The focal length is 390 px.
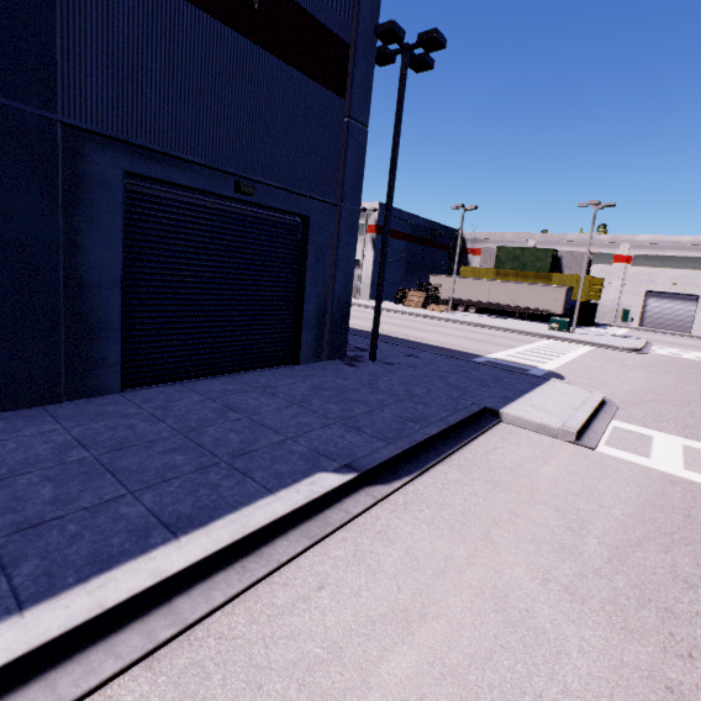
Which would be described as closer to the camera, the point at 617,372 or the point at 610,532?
the point at 610,532

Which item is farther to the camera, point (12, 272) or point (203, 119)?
point (203, 119)

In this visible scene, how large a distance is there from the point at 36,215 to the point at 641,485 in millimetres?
11304

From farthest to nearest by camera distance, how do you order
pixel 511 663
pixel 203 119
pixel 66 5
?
1. pixel 203 119
2. pixel 66 5
3. pixel 511 663

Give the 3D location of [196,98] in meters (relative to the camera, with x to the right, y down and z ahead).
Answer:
(-3.25, -5.37, 8.30)

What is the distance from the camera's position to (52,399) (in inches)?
290

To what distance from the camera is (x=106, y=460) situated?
18.5 feet

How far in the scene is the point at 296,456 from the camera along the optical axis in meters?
6.27

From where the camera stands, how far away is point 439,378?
12060 millimetres

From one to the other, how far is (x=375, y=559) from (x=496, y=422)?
5.68 m

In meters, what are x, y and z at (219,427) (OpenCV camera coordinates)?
(-2.29, 1.34, 7.06)

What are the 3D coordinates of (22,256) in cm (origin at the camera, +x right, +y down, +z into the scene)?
(-536, -156, 661)

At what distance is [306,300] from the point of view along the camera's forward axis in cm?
1193

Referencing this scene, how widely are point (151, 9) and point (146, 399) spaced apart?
7449 mm

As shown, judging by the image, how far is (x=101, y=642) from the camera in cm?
331

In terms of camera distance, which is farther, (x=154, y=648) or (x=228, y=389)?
(x=228, y=389)

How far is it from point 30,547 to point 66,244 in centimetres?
535

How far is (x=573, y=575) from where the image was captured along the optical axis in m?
4.57

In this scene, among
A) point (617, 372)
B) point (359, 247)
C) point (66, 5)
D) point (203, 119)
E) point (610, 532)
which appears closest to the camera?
point (610, 532)

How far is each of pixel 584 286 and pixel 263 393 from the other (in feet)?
139

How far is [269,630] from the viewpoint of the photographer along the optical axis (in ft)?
11.8

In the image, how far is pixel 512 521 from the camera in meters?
5.52

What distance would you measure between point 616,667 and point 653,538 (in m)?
2.63
